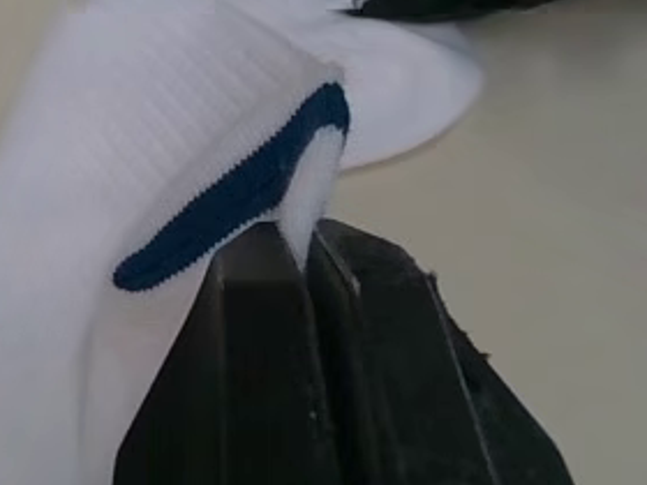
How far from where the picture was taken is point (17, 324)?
143 millimetres

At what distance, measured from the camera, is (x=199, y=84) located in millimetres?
158

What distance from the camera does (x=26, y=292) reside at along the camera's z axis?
145 millimetres

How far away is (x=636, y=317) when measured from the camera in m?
0.166

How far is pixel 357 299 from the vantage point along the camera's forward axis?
75 millimetres

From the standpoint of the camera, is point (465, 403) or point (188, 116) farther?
point (188, 116)

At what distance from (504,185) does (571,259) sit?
19mm

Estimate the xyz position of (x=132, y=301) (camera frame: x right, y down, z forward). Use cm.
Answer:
(-2.9, 0.9, 13.9)

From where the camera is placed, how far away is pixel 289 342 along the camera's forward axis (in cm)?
7.0

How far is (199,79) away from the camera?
0.520ft

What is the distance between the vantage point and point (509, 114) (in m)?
0.190

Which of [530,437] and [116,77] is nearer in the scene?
[530,437]

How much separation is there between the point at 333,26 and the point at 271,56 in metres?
0.038

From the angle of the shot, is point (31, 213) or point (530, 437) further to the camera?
point (31, 213)

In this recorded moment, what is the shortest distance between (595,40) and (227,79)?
0.090 m

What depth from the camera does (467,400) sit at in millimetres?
68

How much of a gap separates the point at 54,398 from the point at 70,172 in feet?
0.134

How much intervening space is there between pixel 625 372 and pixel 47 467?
94 millimetres

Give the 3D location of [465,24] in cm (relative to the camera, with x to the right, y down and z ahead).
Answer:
(3.1, -4.8, 20.4)

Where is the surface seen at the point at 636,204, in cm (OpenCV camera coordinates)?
(5.8, -0.8, 18.0)
